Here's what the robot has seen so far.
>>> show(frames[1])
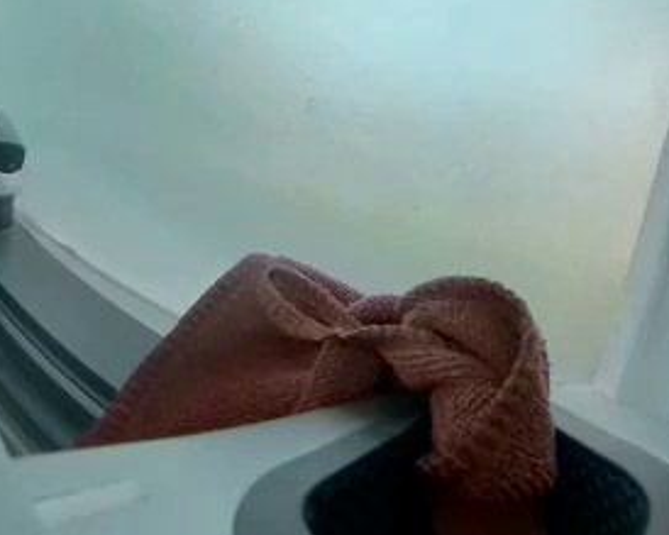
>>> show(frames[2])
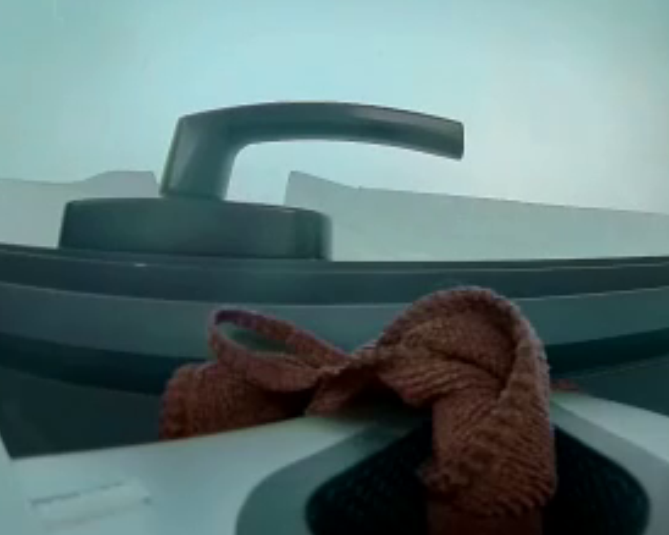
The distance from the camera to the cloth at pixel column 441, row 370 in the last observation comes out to 7.8cm.
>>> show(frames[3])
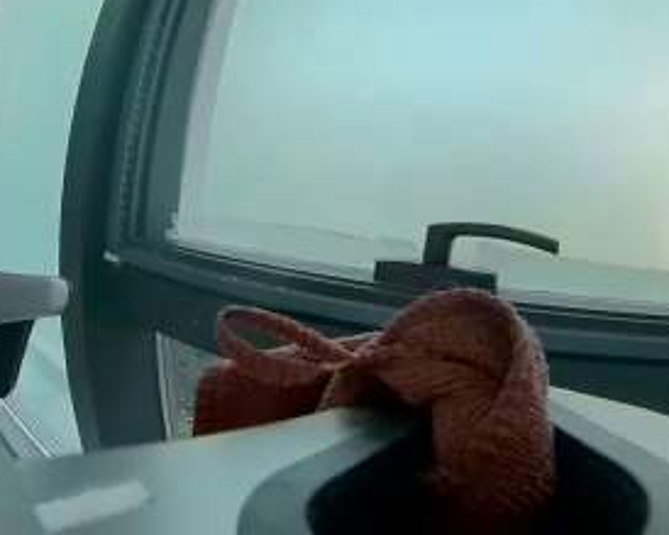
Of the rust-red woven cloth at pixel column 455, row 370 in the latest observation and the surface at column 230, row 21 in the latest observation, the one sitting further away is the surface at column 230, row 21 in the latest observation.
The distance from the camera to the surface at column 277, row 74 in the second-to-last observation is 19.3cm.
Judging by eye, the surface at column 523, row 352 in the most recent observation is 7.6cm from the camera.
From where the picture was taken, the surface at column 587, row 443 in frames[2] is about 6.0cm away.
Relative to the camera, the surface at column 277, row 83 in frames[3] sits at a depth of 44.9cm.
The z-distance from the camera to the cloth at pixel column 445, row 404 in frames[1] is 7.5cm.
